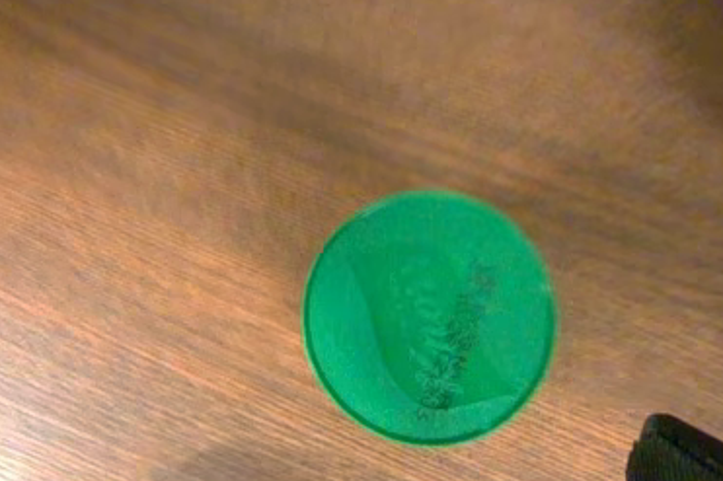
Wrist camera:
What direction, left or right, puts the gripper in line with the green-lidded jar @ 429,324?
From what I can see, right.

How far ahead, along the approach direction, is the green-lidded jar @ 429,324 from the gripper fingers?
The green-lidded jar @ 429,324 is 6.3 cm ahead.

